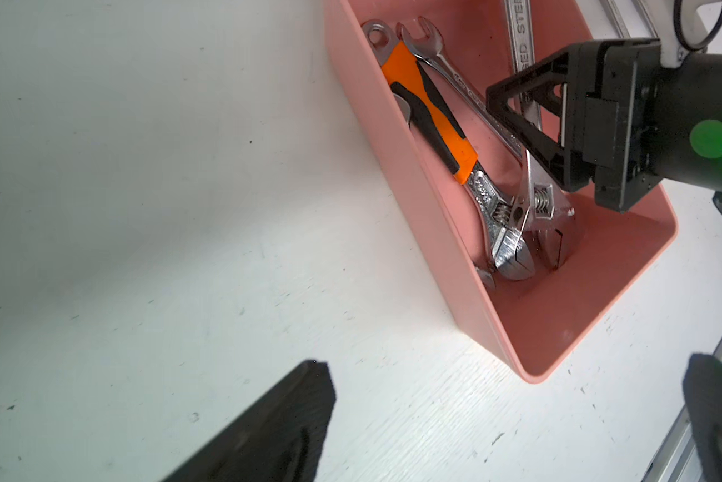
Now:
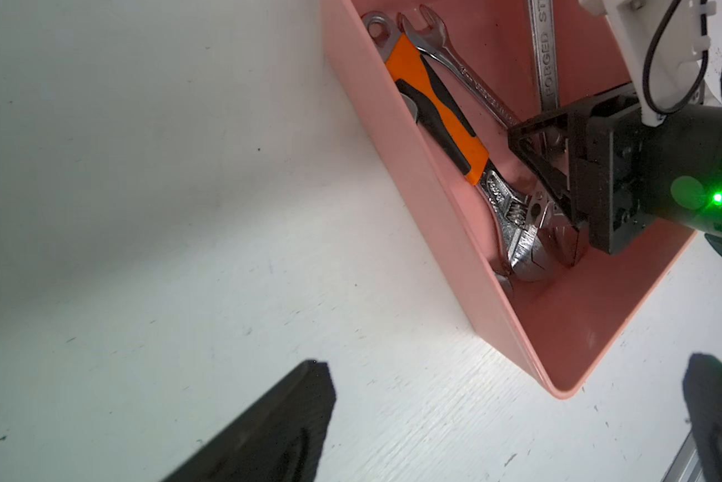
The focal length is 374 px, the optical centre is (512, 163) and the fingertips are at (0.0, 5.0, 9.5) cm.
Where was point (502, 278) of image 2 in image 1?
[486, 274]
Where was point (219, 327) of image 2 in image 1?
[213, 307]
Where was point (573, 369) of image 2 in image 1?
[545, 357]
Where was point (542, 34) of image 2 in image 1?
[521, 45]
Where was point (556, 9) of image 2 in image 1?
[534, 20]
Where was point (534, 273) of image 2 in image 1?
[518, 272]
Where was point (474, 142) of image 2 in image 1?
[464, 144]
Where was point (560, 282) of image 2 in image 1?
[542, 284]
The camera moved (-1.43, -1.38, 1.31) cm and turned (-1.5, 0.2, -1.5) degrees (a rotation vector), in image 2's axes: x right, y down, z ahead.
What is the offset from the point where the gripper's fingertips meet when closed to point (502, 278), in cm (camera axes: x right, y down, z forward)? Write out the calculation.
Match in image 1: (486, 274)
Lens distortion: small
With the camera's turn undone = (486, 274) rotated by (1.5, -0.2, 1.5) degrees = (482, 263)
Parallax in x = 482 - 502 = -20 px
Pixels from centre = 482 - 512 = -30 px
Depth = (focal length * move right - pixels from centre * move ahead) / parallax = (374 * (-1.43) - (-30) * 1.31) / (-20) = (-534.82 - (-39.3)) / (-20) = -495.52 / (-20) = 24.8 cm
Right of the camera ~ -0.6 cm
Down from the camera ~ 7.2 cm
Offset = (right, down, depth) - fingertips = (-0.6, 7.2, 24.8) - (0.0, 5.0, 9.5) = (-0.6, 2.2, 15.3) cm
Between the fingers? no
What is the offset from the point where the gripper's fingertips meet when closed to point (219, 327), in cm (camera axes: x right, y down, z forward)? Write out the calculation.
Match in image 1: (213, 307)
Lens distortion: small
With the camera's turn undone = (213, 307) rotated by (1.5, -0.2, 1.5) degrees = (210, 288)
Parallax in y = 288 - 327 = -39 px
Pixels from centre = 288 - 163 = 125 px
Depth = (focal length * move down - pixels from centre * move ahead) / parallax = (374 * (-1.38) - 125 * 1.31) / (-39) = (-516.12 - 163.75) / (-39) = -679.87 / (-39) = 17.4 cm
Right of the camera ~ -13.7 cm
Down from the camera ~ 7.2 cm
Offset = (right, down, depth) - fingertips = (-13.7, 7.2, 17.4) - (0.0, 5.0, 9.5) = (-13.7, 2.2, 7.9) cm
Between the fingers? no
